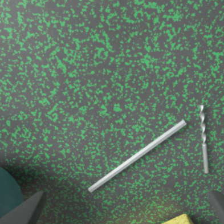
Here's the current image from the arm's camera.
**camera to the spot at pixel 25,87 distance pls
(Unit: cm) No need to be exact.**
13

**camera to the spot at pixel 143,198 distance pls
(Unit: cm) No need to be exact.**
16

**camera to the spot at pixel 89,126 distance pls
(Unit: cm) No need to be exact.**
14

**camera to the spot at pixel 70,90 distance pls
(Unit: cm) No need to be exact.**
13

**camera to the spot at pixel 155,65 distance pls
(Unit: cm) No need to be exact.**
13

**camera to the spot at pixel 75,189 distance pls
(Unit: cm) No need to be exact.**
16

